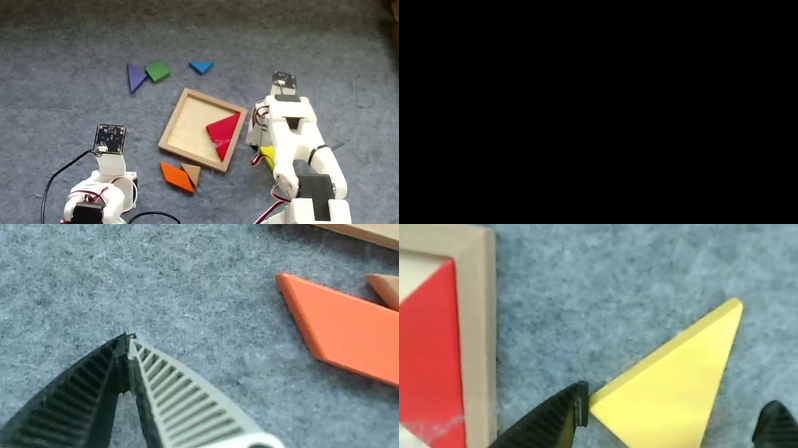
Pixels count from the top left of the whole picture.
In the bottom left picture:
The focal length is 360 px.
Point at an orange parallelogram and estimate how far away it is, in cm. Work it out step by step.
Position in the image: (348, 332)
Endpoints: (329, 363), (352, 295)
Span in the image = sqrt((352 - 329)^2 + (363 - 295)^2) = 72 px
Physical span ≈ 2.5 cm
Distance = focal length * physical span / span in the image = 360 * 2.5 / 72 = 12.5 cm
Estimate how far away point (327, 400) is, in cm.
13.4
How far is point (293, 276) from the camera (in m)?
0.137
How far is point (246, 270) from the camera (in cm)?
13.7
